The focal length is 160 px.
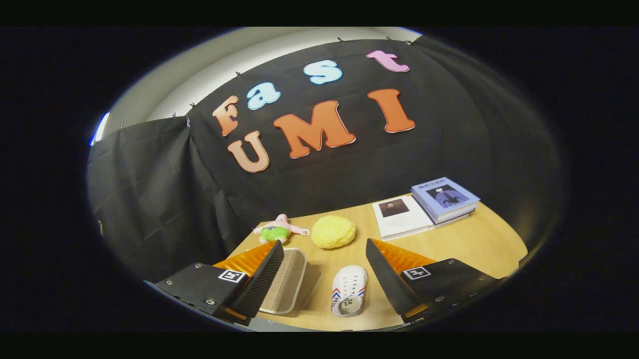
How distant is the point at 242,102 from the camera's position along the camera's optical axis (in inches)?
29.88

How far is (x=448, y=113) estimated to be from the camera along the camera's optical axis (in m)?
0.598

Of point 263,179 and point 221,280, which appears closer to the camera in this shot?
point 221,280

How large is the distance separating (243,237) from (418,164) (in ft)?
4.443

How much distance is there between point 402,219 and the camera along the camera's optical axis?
521 millimetres

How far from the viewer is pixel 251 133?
83.8cm

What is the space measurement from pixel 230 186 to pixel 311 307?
3.356ft

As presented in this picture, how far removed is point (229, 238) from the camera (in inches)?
41.75

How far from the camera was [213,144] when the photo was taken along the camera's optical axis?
0.895 meters

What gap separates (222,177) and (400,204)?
1106mm

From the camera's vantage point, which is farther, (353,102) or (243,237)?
(243,237)

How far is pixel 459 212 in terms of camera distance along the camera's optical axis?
36.9 cm

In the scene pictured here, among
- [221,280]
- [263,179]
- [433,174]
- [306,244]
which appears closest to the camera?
[221,280]

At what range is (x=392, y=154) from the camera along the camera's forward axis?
0.765 metres

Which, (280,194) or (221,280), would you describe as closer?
(221,280)

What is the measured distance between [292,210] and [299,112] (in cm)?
67.2

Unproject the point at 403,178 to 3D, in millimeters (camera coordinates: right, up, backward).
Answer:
(425, 45, -805)

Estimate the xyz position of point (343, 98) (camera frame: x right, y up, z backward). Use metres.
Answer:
(0.094, 0.487, -0.683)

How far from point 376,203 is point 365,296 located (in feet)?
1.565

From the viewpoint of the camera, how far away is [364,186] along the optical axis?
86.5 cm

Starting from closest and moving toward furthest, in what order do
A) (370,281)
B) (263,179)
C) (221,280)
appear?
(221,280) < (370,281) < (263,179)

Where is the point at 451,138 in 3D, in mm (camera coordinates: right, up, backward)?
(689, 296, -650)

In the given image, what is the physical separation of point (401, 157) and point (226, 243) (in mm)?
1397
